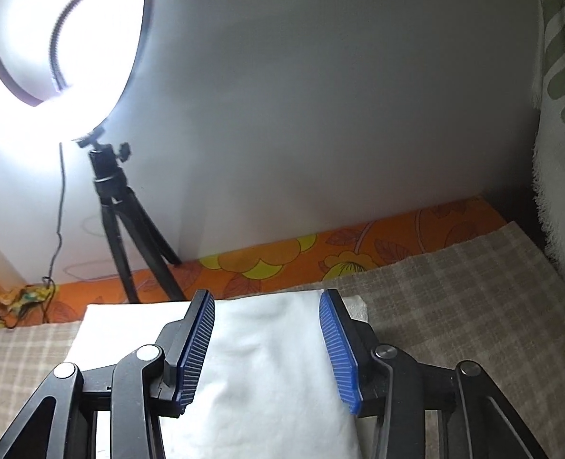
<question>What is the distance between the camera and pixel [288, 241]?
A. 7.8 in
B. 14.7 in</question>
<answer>B.</answer>
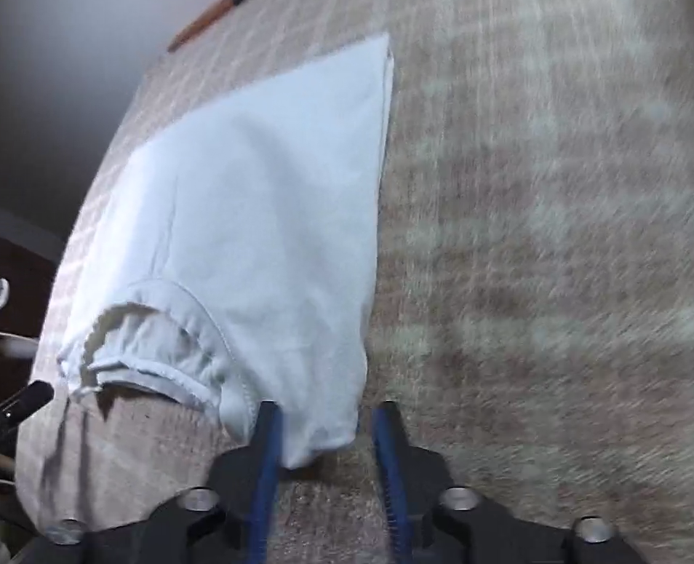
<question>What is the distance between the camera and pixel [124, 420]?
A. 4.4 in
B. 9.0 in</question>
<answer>B.</answer>
